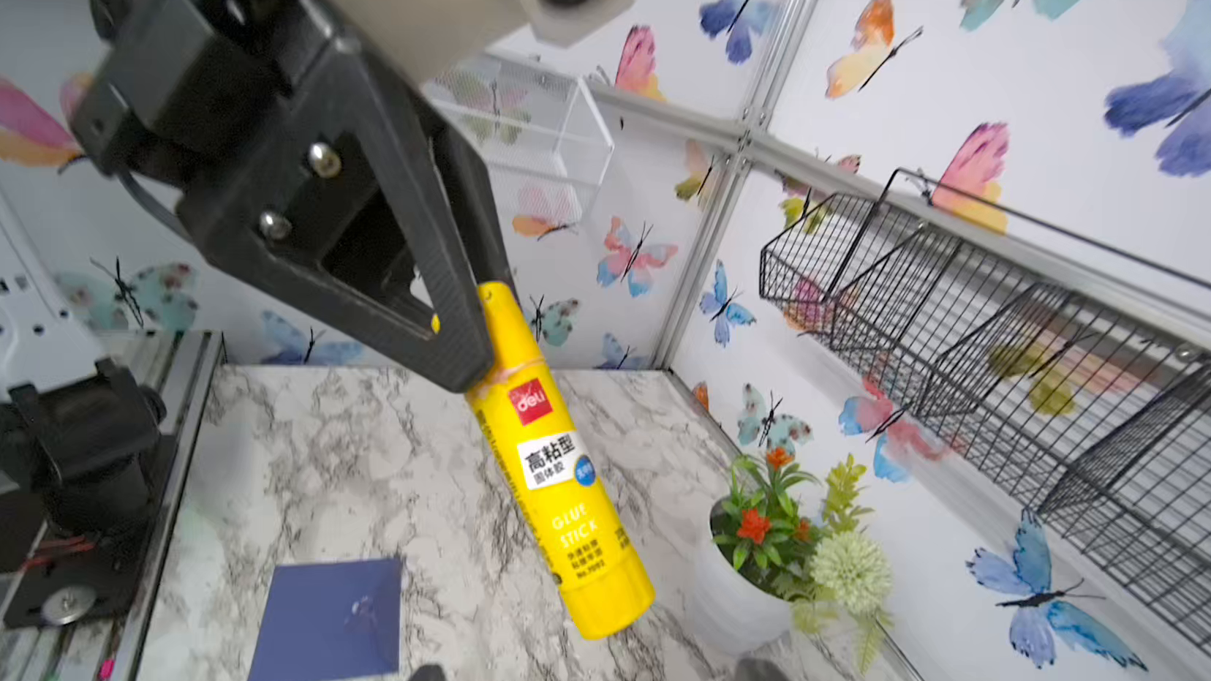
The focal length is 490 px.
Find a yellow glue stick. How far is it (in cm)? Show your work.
Location: (517, 403)
Edges: (495, 357), (624, 628)
Span in the image = √((624 - 495)² + (628 - 357)²) = 300 px
Physical span ≈ 6.8 cm
Distance from the camera = focal length × physical span / span in the image = 490 × 6.8 / 300 = 11.1 cm
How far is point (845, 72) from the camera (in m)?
0.656
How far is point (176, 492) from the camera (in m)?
0.483
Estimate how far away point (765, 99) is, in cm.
75.0
